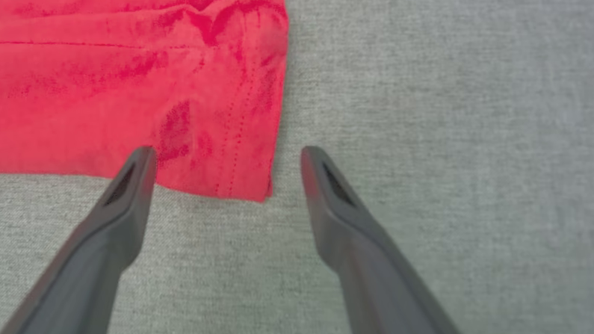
- the point at [107, 218] distance from viewpoint: 8cm.
- the point at [347, 99] distance from viewpoint: 15cm.
- the point at [470, 64] distance from viewpoint: 16cm.
- the point at [20, 39] distance from viewpoint: 14cm.
- the point at [288, 199] distance from viewpoint: 15cm.
